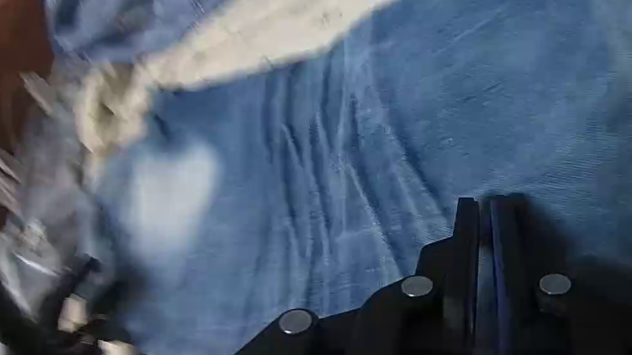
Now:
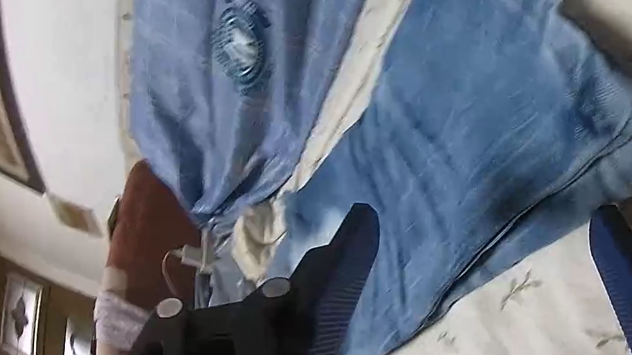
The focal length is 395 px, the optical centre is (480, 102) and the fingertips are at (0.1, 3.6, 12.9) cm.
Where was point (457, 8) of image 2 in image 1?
[540, 31]
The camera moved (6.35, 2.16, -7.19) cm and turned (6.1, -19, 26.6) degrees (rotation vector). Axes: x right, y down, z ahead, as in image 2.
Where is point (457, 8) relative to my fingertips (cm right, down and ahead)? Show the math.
In image 1: (540, 31)
Lens distortion: small
Corrected for the turn = (540, 31) rotated by (-6.1, 19, -26.6) degrees = (646, 15)
Parallax in x = 646 - 457 = 189 px
Pixels from centre = 646 - 480 = 166 px
Depth = (focal length × move right - pixels from centre × move ahead) / parallax = (395 × 6.35 - 166 × (-7.19)) / 189 = (2508.25 - (-1193.54)) / 189 = 3701.79 / 189 = 19.6 cm
Right of the camera = (x - centre x) × depth / focal length = (457 - 480) × 19.6 / 395 = -1.1 cm
Down from the camera = (y - centre y) × depth / focal length = (8 - 102) × 19.6 / 395 = -4.7 cm
From the fingertips = (right, down, depth) - fingertips = (-1.1, -4.7, 19.6) - (0.1, 3.6, 12.9) = (-1.2, -8.3, 6.7) cm
Would the fingertips close on that exact spot? no
